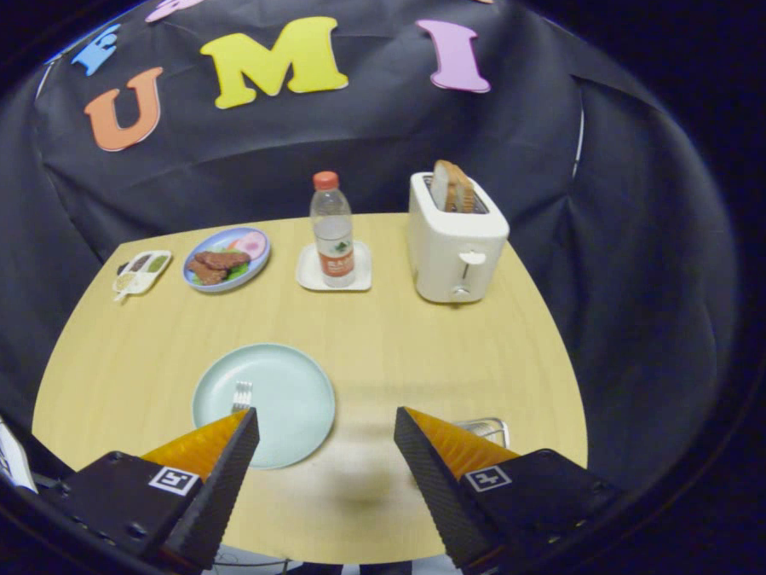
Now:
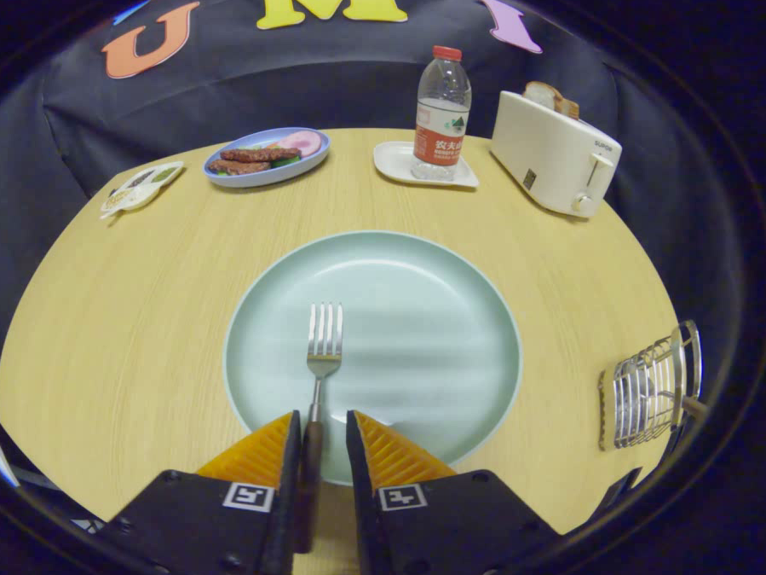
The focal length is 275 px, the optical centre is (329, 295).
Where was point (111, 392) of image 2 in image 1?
[134, 421]
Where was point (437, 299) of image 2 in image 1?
[302, 384]
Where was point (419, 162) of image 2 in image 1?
[323, 274]
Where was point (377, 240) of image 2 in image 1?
[272, 348]
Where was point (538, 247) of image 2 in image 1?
[406, 339]
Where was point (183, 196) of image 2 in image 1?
[171, 290]
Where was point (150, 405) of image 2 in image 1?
[157, 428]
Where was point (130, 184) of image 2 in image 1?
[133, 266]
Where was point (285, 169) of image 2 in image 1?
[235, 280]
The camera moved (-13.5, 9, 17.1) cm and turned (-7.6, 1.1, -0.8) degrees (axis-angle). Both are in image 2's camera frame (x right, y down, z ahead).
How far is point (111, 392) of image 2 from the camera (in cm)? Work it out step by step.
Same point in image 1: (134, 421)
Lens distortion: too large to triangulate
Depth ≈ 17.9 cm
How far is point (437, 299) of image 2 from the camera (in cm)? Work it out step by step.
Same point in image 1: (302, 384)
Lens distortion: too large to triangulate
Depth ≈ 21.2 cm
